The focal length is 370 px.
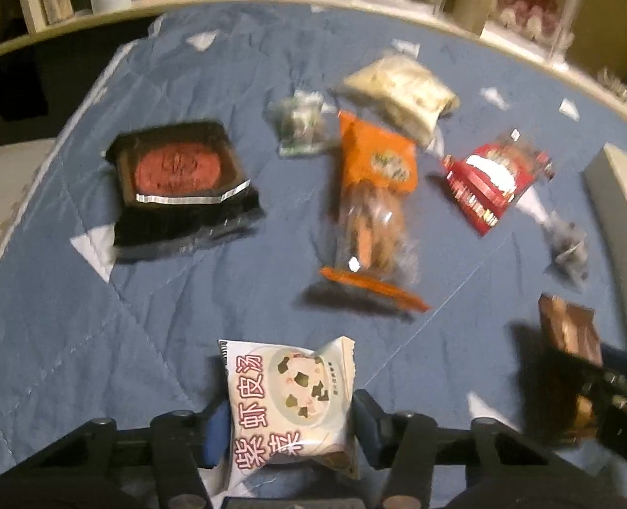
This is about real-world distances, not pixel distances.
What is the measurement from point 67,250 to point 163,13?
0.445 meters

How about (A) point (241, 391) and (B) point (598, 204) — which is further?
(B) point (598, 204)

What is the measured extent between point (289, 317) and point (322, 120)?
0.145 metres

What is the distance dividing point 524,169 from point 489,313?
0.128m

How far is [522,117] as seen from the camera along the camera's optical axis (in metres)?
0.340

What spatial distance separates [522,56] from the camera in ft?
1.430

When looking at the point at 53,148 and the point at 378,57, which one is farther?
the point at 378,57

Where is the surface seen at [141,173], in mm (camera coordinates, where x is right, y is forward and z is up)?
(-89, 175, 46)

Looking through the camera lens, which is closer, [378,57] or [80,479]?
[80,479]

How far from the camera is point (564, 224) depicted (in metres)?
0.246

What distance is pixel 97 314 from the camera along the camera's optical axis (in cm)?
15.9

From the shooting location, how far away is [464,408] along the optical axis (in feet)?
0.558

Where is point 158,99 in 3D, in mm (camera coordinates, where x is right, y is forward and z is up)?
(-122, 260, 131)

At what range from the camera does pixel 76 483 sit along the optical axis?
5.0cm

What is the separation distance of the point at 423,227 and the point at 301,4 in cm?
37.3

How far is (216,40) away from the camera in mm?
320

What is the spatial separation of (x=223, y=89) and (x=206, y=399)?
0.777 feet

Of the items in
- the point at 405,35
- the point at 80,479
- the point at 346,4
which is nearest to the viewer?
the point at 80,479

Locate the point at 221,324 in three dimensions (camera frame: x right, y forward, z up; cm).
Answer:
(-4.5, 17.1, -3.3)

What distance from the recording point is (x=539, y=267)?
236 millimetres

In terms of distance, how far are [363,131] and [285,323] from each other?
0.131 meters

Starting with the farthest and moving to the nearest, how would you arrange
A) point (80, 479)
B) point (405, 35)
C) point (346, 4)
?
point (346, 4), point (405, 35), point (80, 479)

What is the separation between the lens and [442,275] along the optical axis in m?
0.214
